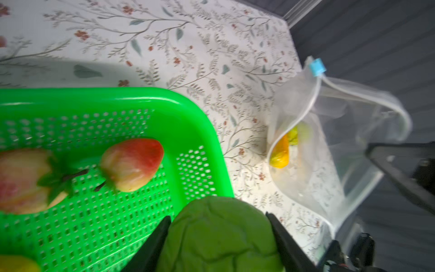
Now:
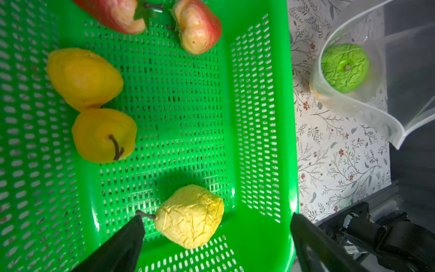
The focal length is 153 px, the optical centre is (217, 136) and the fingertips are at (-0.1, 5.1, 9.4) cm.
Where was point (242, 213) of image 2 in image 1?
out of view
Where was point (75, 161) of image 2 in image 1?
out of view
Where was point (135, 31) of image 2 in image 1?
[52, 206]
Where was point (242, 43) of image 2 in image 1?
[185, 160]
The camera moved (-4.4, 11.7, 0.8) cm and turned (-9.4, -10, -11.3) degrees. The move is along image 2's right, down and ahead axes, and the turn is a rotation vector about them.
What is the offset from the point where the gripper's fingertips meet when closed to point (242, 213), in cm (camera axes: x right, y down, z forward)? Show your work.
Same point in image 1: out of view, so can't triangulate
Depth ≈ 24.8 cm
Right of the camera ≈ 4.1 cm
Down from the camera ≈ 11.7 cm
From the fingertips = (right, down, depth) − fingertips = (4.1, 11.7, 24.8) − (-0.1, 5.1, 9.4) = (4.2, 6.6, 15.4) cm
Between the fingers? no
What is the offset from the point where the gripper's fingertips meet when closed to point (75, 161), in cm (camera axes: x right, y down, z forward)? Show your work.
Same point in image 1: out of view, so can't triangulate
Depth ≈ 16.5 cm
Right of the camera = (x − centre x) × depth ÷ focal length = (75 − 217) × 16.5 ÷ 153 = -15.3 cm
Down from the camera = (y − centre y) × depth ÷ focal length = (161 − 136) × 16.5 ÷ 153 = 2.7 cm
From the fingertips = (right, down, depth) − fingertips = (-15.3, 2.7, 16.5) − (-0.1, 5.1, 9.4) = (-15.2, -2.4, 7.1) cm
Between the fingers? no
